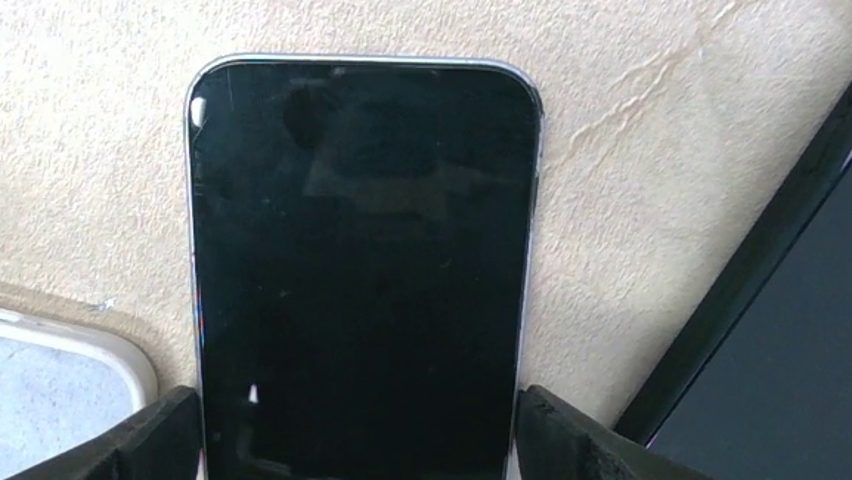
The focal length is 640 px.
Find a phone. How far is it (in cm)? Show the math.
Position in the image: (363, 338)
Edge pixels: (200, 359), (516, 364)
Size in pixels = sqrt((516 - 200)^2 + (364 - 359)^2) = 316 px
True size ≈ 7.1 cm
Depth = focal length * true size / size in pixels = 640 * 7.1 / 316 = 14.4 cm
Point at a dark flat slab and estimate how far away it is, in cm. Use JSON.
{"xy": [829, 309], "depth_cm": 13.4}
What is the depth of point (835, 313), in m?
0.134
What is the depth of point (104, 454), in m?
0.100
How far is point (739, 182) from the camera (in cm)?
13.5
